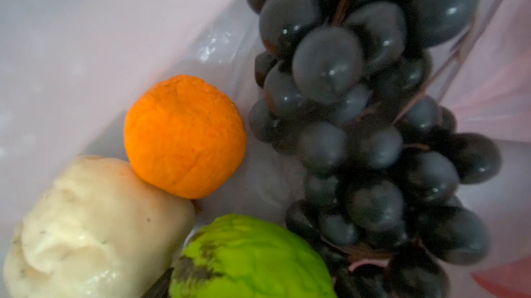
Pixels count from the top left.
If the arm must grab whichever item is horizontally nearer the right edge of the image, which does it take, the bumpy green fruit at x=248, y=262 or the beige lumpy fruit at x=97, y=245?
The bumpy green fruit
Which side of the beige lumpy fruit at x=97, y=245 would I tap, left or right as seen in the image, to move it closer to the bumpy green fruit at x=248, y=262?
Left
